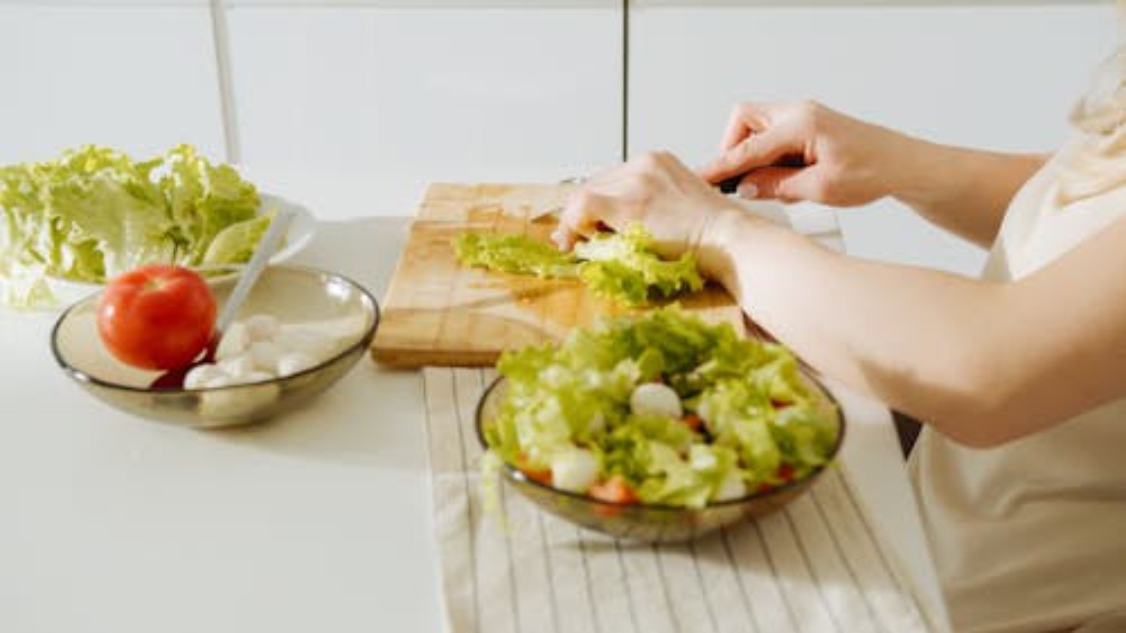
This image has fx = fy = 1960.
Query: Give your best guess for how wide the red tomato at (x=156, y=316) is.
Result: ~7.8 centimetres
Query: Need to know how long the clear glass bowl with tomato at (x=233, y=399) is before moving on.
Result: ~20.9 centimetres
Query: Guess how far the clear glass bowl with tomato at (x=233, y=399) is from the lens.
Result: ~125.9 centimetres
Query: How far from the red tomato at (x=156, y=316) is the glass salad bowl at (x=638, y=510)?
Result: ~37.4 centimetres
